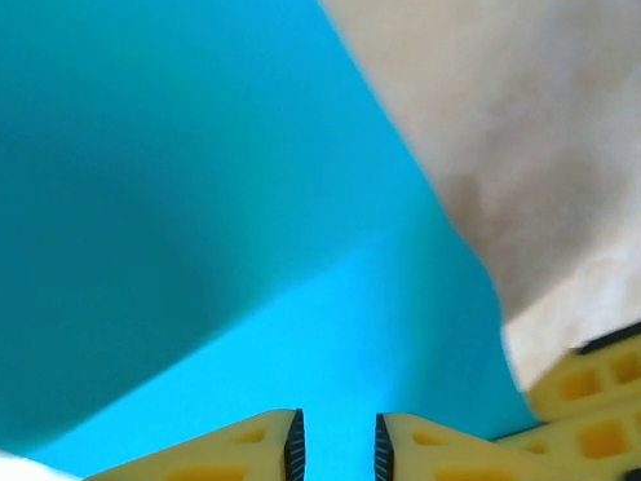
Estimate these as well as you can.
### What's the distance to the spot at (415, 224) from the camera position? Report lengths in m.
0.139 m

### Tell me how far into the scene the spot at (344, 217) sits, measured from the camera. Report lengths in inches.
5.0 in

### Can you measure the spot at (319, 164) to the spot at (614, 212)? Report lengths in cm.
13.5 cm

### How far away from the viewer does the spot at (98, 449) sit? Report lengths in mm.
108 mm

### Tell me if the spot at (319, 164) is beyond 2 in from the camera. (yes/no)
yes

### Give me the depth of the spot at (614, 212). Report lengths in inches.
7.5 in

